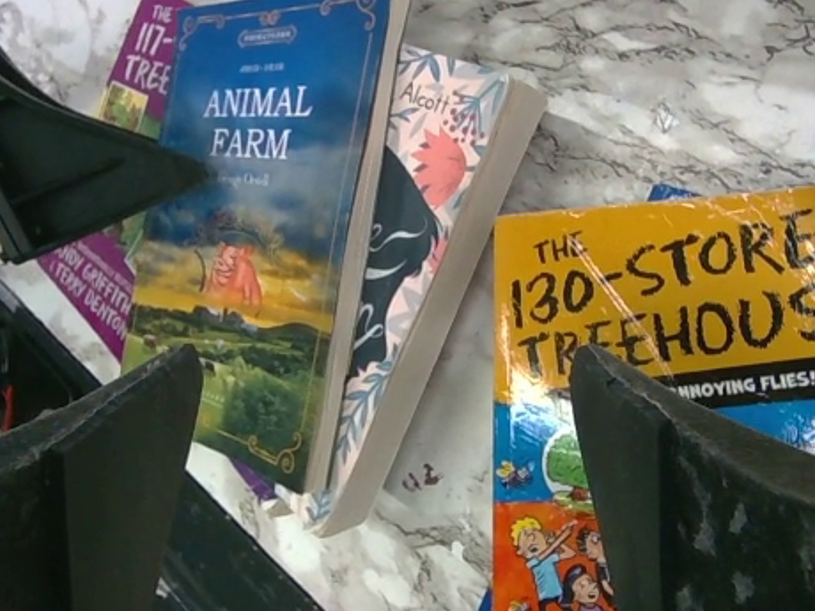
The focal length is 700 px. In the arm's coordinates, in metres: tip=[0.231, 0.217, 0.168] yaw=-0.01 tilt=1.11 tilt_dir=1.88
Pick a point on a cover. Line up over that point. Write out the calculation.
Cover: at (449, 98)
Where the gripper would land: (604, 364)
Gap right in the picture ≈ -0.038 m
Gap up in the picture ≈ 0.102 m
Picture right, in the arm's axes = (cos(yaw), sin(yaw)) = (cos(-0.01), sin(-0.01)) = (1.000, -0.010)
Picture up, in the arm's axes = (-sin(yaw), cos(yaw)) = (0.010, 1.000)
Move = gap right × picture right + gap up × picture up = -0.038 × (1.000, -0.010) + 0.102 × (0.010, 1.000) = (-0.037, 0.102) m
New position = tip + move = (0.231, 0.217) + (-0.037, 0.102) = (0.194, 0.319) m
Distance to move = √((-0.037)² + 0.102²) = 0.109 m
Already lined up (within 0.02 m)? 0.109 ≥ 0.02, so no
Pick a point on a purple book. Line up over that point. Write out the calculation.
Purple book: at (91, 270)
Where the gripper would land: (604, 364)
Gap right in the picture ≈ -0.305 m
Gap up in the picture ≈ 0.062 m
Picture right, in the arm's axes = (cos(yaw), sin(yaw)) = (cos(-0.01), sin(-0.01)) = (1.000, -0.010)
Picture up, in the arm's axes = (-sin(yaw), cos(yaw)) = (0.010, 1.000)
Move = gap right × picture right + gap up × picture up = -0.305 × (1.000, -0.010) + 0.062 × (0.010, 1.000) = (-0.304, 0.065) m
New position = tip + move = (0.231, 0.217) + (-0.304, 0.065) = (-0.073, 0.282) m
Distance to move = √((-0.304)² + 0.065²) = 0.311 m
Already lined up (within 0.02 m)? 0.311 ≥ 0.02, so no
